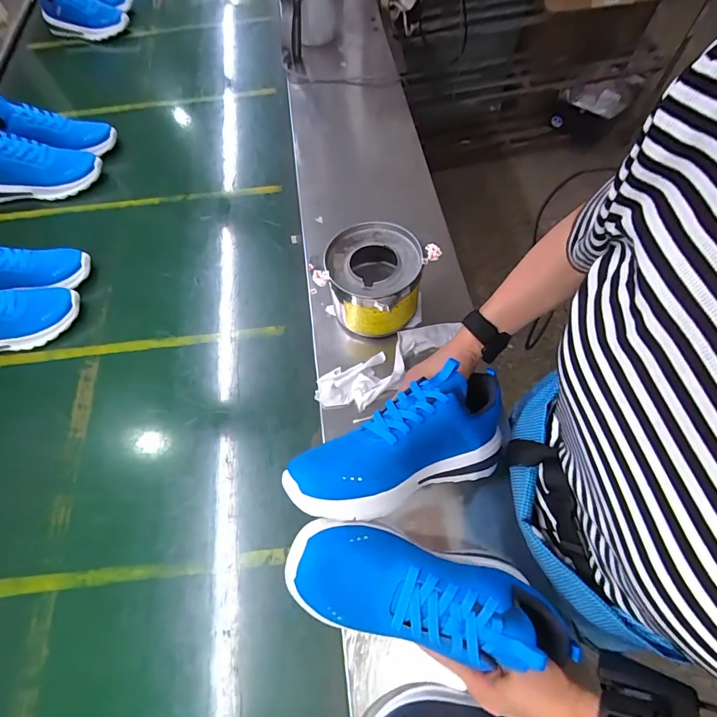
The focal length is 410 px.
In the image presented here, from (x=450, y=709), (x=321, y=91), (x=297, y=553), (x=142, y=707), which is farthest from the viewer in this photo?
(x=321, y=91)

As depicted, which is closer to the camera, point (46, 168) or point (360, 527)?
point (360, 527)

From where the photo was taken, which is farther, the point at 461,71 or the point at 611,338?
the point at 461,71

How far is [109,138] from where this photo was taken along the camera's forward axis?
89.0 centimetres

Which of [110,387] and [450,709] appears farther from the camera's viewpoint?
[110,387]

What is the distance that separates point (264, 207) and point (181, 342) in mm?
337

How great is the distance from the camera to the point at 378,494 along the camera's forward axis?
1.253ft

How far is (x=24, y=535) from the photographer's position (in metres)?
0.555

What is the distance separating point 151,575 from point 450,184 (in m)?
1.646

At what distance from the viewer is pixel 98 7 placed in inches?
44.16

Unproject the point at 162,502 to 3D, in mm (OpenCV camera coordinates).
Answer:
(-277, 204, 574)

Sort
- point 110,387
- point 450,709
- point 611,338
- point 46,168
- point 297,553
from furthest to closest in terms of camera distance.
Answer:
point 46,168, point 110,387, point 450,709, point 297,553, point 611,338

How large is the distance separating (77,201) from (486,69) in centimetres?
153.4

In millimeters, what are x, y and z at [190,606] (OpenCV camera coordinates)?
(-212, 312, 513)

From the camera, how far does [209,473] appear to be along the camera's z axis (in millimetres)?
593

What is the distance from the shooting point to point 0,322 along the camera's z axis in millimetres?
653

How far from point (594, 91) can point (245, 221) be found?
1.535m

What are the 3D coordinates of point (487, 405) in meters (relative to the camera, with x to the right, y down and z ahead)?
(0.142, 0.051, 0.446)

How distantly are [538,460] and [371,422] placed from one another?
0.172 meters

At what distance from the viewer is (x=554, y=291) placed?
417mm

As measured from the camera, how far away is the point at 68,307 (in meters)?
0.701

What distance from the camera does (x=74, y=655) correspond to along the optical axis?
0.493 metres

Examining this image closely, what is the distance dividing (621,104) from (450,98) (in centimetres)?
66.2
